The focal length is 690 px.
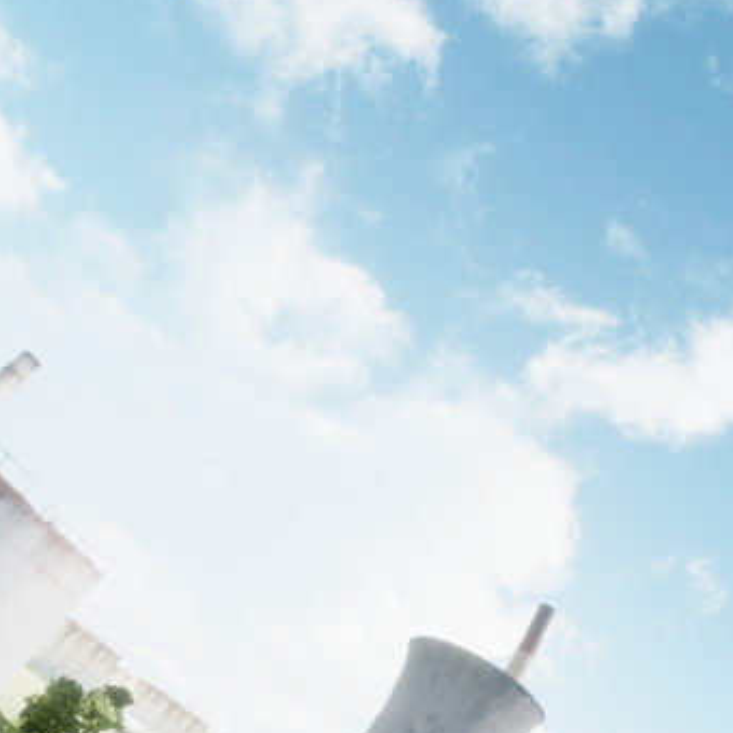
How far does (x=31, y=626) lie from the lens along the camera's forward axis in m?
51.4

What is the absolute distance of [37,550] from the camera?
51884mm

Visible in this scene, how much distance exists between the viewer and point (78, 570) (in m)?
54.1

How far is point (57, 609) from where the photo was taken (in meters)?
53.3

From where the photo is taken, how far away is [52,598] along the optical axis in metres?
52.6

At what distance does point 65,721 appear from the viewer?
23.0m
